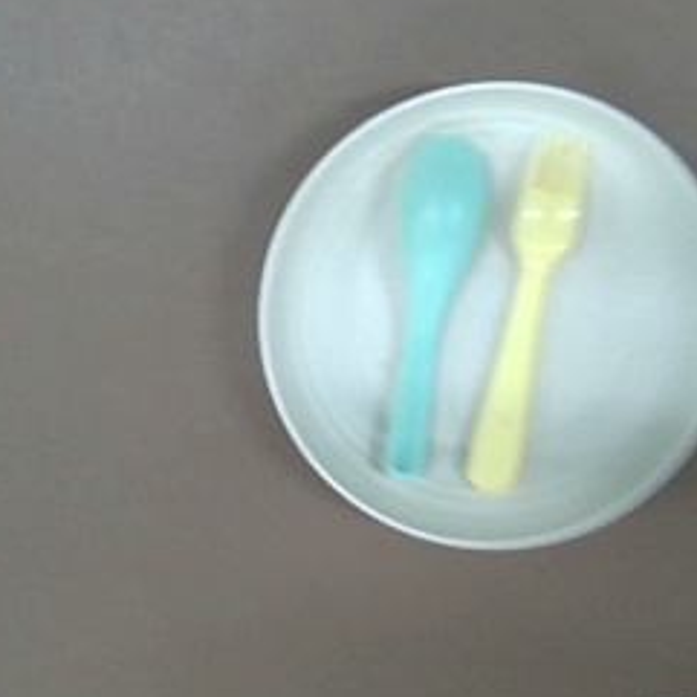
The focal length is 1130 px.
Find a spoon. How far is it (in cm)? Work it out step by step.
Position in the image: (429, 302)
Endpoints: (406, 475), (454, 134)
Size in the image = √((454 − 406)² + (475 − 134)²) = 344 px
Physical size ≈ 14.5 cm
Depth = focal length × physical size ÷ size in the image = 1130 × 14.5 ÷ 344 = 47.6 cm
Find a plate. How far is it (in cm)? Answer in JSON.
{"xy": [637, 313], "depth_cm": 47.7}
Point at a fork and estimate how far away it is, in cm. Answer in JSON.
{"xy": [522, 319], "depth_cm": 47.3}
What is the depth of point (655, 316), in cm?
47.7
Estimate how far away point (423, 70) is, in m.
0.457
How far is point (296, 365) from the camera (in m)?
0.475
